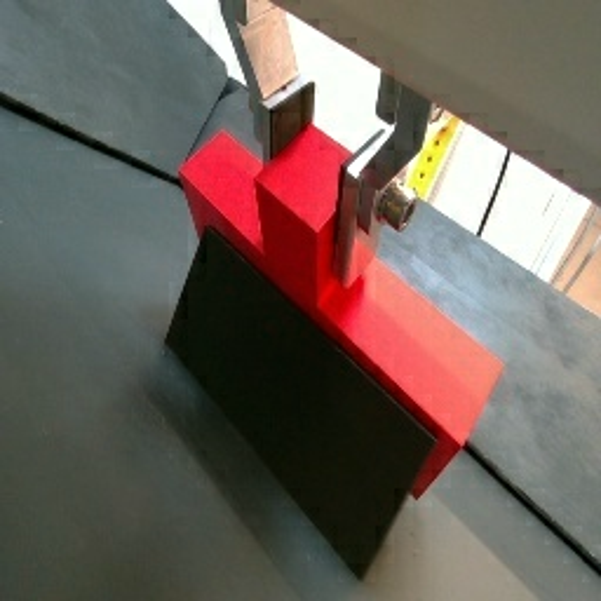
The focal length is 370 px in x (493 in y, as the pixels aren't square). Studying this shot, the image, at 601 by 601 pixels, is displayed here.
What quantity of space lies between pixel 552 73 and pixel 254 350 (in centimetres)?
12.3

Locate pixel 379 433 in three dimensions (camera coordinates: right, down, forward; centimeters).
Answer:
(3.1, 3.5, 13.1)

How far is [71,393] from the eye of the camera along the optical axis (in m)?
0.122

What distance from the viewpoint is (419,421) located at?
0.427 feet

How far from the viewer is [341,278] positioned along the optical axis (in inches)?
5.28

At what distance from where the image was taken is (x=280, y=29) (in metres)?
0.121

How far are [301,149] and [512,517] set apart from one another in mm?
259

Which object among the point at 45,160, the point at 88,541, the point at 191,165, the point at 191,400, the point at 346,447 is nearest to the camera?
the point at 88,541

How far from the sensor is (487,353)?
137mm

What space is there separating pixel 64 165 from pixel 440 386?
311 millimetres

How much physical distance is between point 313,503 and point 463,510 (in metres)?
0.136

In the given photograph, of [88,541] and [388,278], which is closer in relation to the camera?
[88,541]

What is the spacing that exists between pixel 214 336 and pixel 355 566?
0.090m

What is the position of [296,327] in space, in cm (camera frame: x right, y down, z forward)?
(0.1, 0.7, 14.6)

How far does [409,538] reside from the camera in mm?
170

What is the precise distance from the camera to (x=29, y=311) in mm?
141

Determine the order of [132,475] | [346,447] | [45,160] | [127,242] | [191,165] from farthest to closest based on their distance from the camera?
[45,160], [127,242], [191,165], [346,447], [132,475]

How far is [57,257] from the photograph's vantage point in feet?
0.600

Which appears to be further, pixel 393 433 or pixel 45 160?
pixel 45 160

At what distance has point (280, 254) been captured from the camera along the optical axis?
0.144 meters

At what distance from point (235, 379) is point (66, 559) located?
83 mm

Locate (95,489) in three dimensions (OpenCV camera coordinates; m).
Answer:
(-0.055, 0.039, 0.101)

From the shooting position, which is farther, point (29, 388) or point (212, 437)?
point (212, 437)
